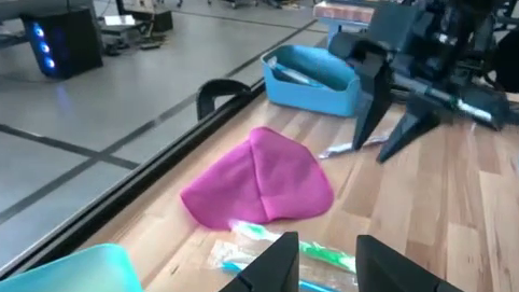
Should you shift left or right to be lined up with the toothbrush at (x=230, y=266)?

left

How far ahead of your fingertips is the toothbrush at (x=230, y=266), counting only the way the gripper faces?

20.0 centimeters

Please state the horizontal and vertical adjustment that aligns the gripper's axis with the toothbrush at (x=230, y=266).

left 7.5 centimeters and down 12.7 centimeters

